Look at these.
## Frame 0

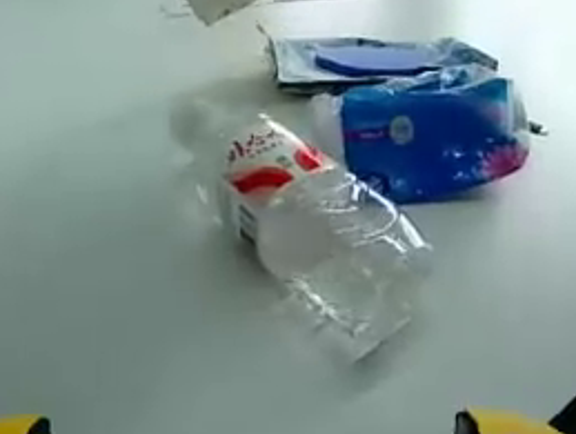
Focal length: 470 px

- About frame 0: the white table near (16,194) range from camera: 11 inches
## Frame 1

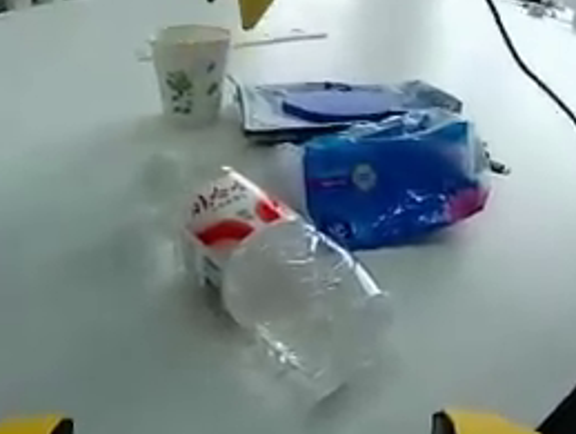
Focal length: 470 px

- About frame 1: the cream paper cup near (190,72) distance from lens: 15 inches
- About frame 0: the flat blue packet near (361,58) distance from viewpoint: 17 inches
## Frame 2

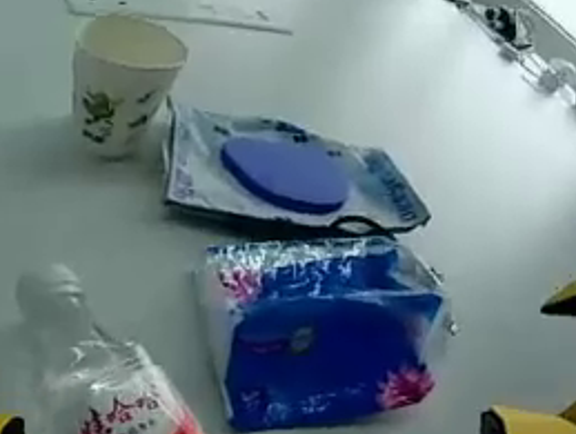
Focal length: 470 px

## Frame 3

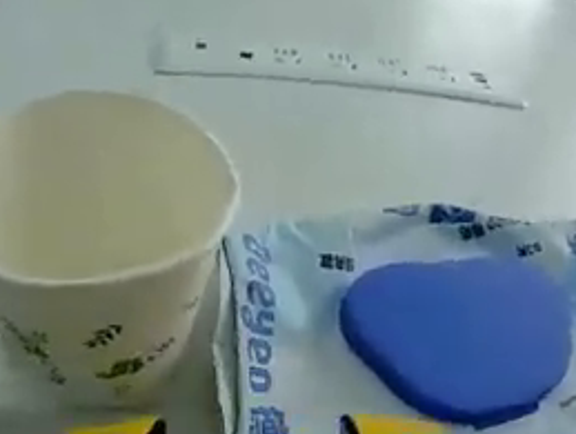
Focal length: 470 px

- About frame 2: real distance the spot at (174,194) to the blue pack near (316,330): 5 inches
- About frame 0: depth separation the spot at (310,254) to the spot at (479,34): 14 inches
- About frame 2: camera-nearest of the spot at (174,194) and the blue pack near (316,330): the blue pack near (316,330)
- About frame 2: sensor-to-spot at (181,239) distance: 11 inches
